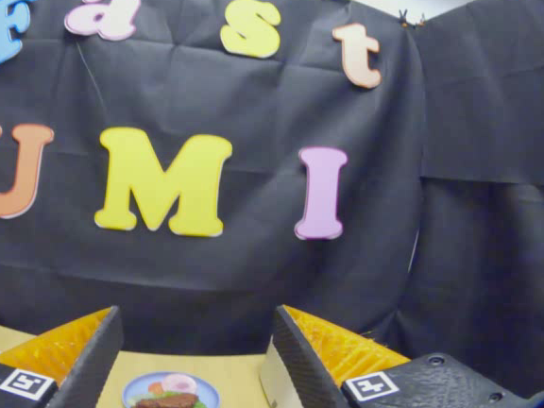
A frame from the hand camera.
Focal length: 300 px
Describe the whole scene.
A two-fingered gripper with orange pads and black-and-white markers reaches toward a light wooden table. On the table is a blue plate with food on it, next to a pale boxy object partly hidden by a finger. Behind it hangs a black cloth decorated with large colourful letters.

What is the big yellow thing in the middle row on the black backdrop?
A letter M

Looking from the camera, how much further away is pixel (412, 214) than pixel (460, 167)?
Around 5.8 inches deeper.

Depth of pixel (275, 225) from the viewer?
The camera is 33.9 inches from pixel (275, 225).

Find the distance between the spot @ (279, 394) and the camera.
20.7 inches.

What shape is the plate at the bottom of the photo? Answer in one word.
Round

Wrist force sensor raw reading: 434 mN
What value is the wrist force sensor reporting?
The wrist force sensor is reporting 434 mN.

i need the depth for pixel (362, 320)
Roughly 39.4 inches from the viewpoint.

